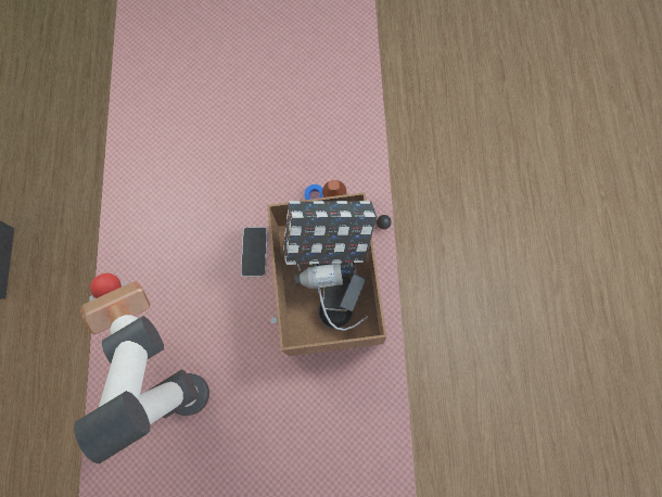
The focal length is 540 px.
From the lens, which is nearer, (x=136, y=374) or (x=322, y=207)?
(x=136, y=374)

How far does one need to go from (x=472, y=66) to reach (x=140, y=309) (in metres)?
2.023

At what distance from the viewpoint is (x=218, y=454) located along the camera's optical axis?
142.3cm

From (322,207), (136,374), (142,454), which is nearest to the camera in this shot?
(136,374)

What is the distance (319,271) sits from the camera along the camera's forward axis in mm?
1391

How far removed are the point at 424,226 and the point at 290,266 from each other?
1.003 meters

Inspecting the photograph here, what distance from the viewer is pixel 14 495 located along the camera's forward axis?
85.05 inches

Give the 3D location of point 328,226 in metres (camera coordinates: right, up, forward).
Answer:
(-0.006, 0.053, 1.305)

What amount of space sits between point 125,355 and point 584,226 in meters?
2.018

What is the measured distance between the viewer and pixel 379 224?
1539 millimetres

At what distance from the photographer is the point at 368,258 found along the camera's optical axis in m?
1.545

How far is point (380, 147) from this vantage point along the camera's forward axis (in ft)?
5.386

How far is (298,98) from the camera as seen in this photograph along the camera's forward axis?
5.577 ft

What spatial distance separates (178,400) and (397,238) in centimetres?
135.6

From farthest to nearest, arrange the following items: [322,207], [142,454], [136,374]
[142,454], [322,207], [136,374]

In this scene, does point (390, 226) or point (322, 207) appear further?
point (390, 226)

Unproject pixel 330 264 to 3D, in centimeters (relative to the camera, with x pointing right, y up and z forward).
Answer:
(-0.1, -4.2, 144.8)

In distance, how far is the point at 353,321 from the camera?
1499 mm

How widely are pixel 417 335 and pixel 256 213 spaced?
994mm

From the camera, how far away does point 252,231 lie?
1578mm

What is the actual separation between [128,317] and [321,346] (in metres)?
0.465

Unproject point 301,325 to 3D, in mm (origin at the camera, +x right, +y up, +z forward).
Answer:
(-82, -212, 1503)
